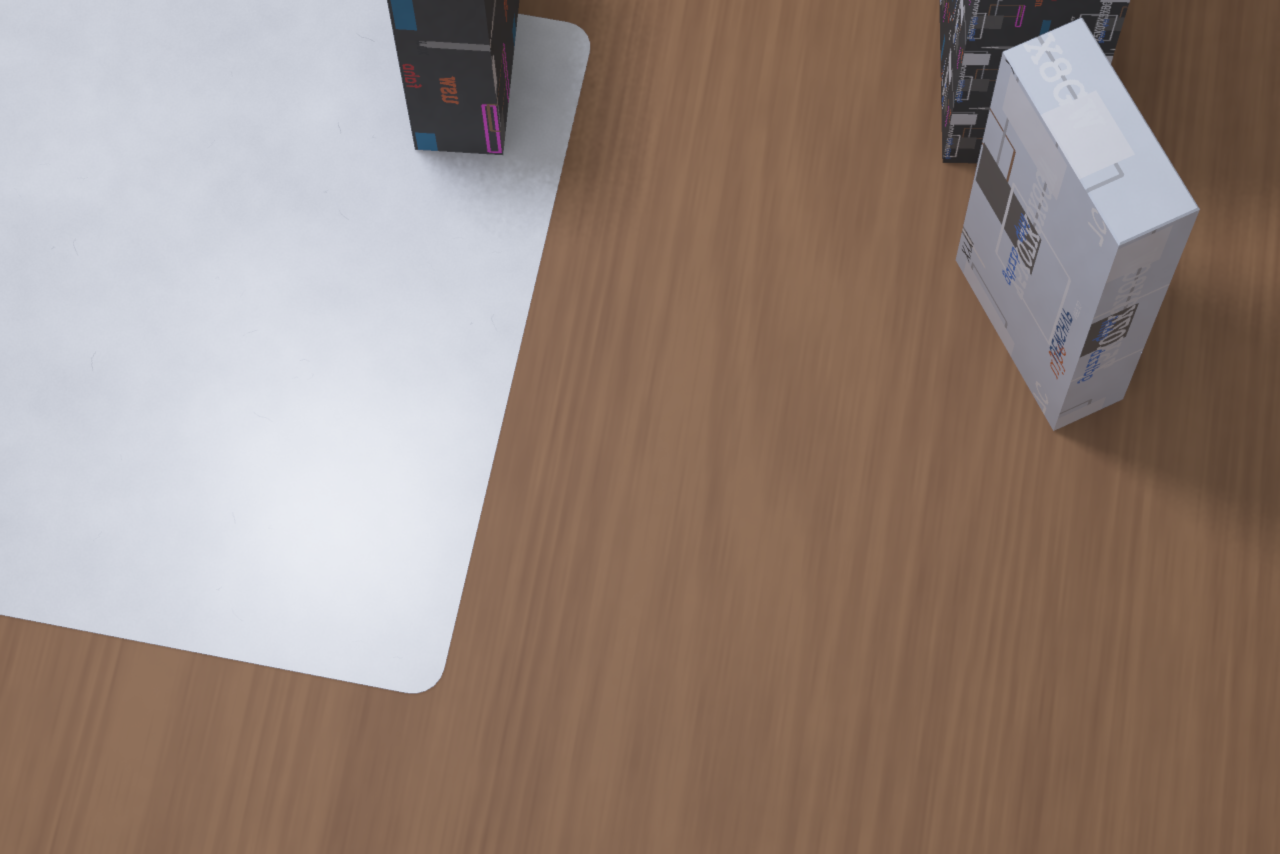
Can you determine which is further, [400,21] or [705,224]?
[705,224]

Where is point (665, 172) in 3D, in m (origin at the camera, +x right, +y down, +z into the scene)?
(0.012, -0.115, 1.242)

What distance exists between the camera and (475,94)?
1192mm

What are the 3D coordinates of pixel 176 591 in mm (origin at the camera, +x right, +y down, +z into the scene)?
(-197, 70, 1170)

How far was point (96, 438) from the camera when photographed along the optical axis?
1.196 metres

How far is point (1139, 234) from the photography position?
102.0 centimetres

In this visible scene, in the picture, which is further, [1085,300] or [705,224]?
[705,224]

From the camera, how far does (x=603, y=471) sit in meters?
1.189

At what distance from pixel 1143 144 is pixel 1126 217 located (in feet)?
0.103

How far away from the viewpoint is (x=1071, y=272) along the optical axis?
3.550ft

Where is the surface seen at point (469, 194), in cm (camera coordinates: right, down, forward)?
(-7.7, -10.5, 123.8)

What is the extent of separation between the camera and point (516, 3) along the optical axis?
4.131ft

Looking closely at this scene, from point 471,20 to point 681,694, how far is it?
11.54 inches

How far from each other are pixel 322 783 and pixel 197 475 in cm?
14.9

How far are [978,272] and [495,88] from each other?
22.4cm

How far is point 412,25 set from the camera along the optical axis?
1.140 metres

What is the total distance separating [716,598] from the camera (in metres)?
1.167

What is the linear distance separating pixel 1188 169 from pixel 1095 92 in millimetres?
212

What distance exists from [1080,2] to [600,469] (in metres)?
0.283

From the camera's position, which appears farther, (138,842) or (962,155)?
(962,155)

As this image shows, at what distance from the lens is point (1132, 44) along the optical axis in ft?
4.144
